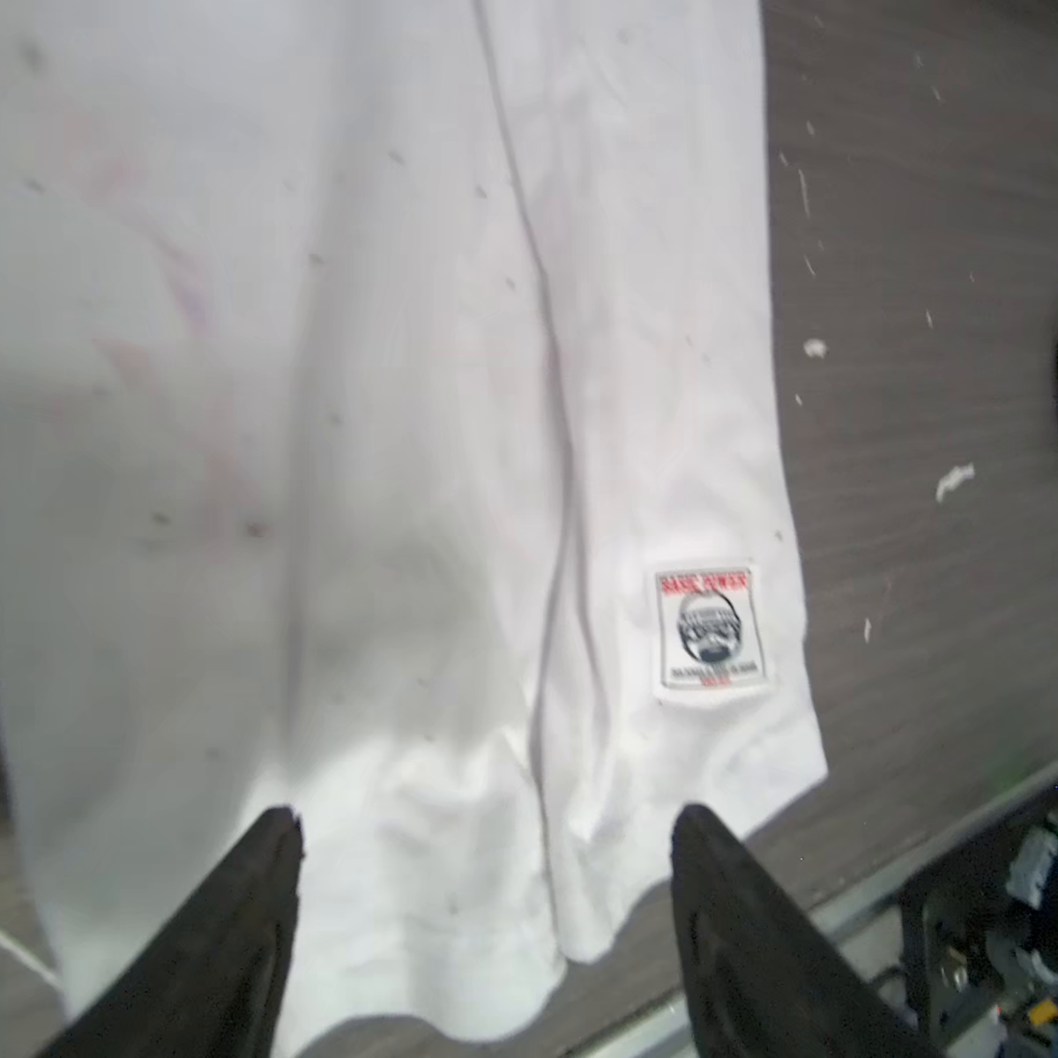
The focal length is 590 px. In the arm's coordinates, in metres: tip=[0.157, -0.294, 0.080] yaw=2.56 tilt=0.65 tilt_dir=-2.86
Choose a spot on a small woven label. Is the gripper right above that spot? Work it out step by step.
Small woven label: at (707, 632)
Going straight down, the gripper lands at: (347, 716)
Offset right in the image ≈ 0.127 m
Offset up in the image ≈ 0.012 m
Image right, in the arm's axes = (cos(yaw), sin(yaw)) = (cos(2.56), sin(2.56)) = (-0.836, 0.549)
Image up, in the arm's axes = (-sin(yaw), cos(yaw)) = (-0.549, -0.836)
Move = offset right × image right + offset up × image up = 0.127 × (-0.836, 0.549) + 0.012 × (-0.549, -0.836) = (-0.113, 0.060) m
Target = tip + move = (0.157, -0.294) + (-0.113, 0.060) = (0.044, -0.234) m
Length of the move = √((-0.113)² + 0.060²) = 0.128 m
Lined up (within 0.02 m)? 0.128 ≥ 0.02, so no
